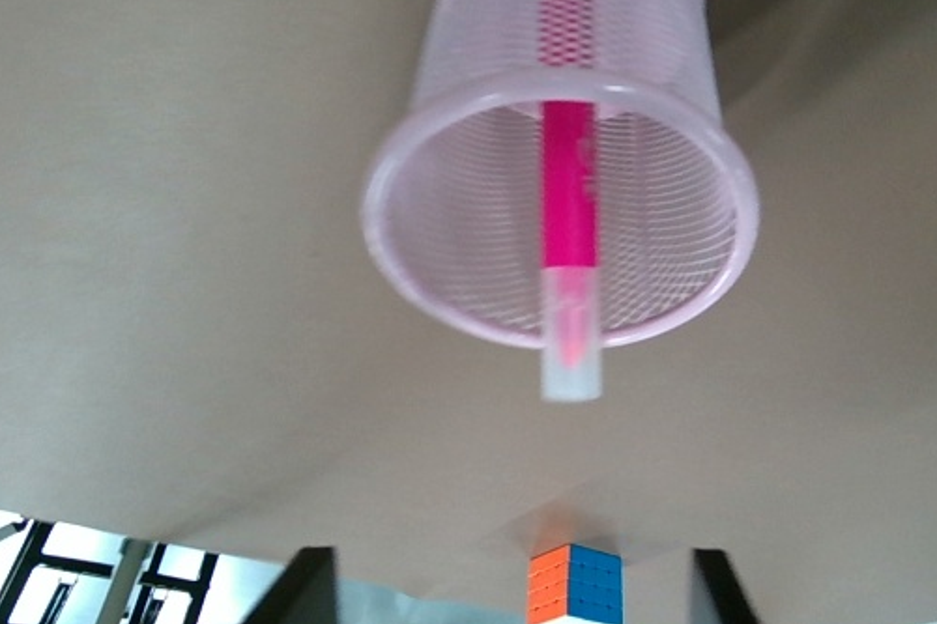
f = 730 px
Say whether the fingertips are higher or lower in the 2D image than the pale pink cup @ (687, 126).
lower

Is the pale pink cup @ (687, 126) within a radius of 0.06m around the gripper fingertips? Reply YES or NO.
NO

